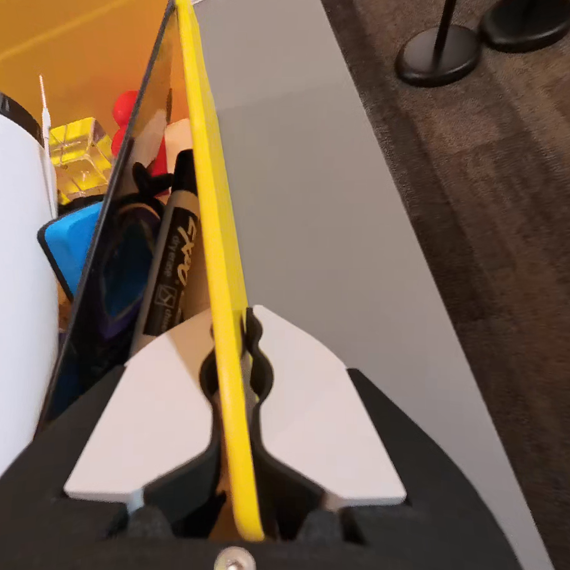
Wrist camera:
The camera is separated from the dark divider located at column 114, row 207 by 128 millimeters.
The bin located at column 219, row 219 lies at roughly 105 millimeters from the camera.
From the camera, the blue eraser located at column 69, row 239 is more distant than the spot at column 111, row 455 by 85 millimeters.
